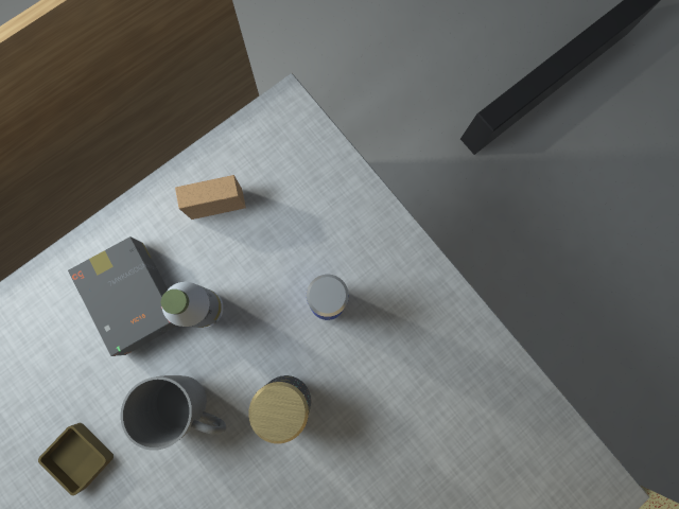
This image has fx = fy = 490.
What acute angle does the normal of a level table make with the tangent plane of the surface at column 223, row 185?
90°.
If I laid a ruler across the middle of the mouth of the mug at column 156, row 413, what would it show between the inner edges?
8.1cm.
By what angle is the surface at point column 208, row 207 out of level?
89°.
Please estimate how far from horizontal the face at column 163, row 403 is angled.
0°.
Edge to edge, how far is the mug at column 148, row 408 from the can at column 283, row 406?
4.2cm.
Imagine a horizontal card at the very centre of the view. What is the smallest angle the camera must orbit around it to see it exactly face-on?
10°.
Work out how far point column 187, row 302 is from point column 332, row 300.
17.6cm.
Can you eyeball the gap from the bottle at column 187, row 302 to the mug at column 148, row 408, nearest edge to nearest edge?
6.5cm.
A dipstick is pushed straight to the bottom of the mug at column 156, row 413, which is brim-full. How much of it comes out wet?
10.1cm.
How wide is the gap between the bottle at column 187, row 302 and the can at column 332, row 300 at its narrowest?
12.9cm.
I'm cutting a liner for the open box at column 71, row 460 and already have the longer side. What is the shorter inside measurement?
5.7cm.
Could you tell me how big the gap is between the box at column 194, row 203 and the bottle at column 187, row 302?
10.9cm.
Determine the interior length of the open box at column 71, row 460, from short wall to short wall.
6.6cm.
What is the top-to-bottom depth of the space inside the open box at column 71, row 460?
2.3cm.
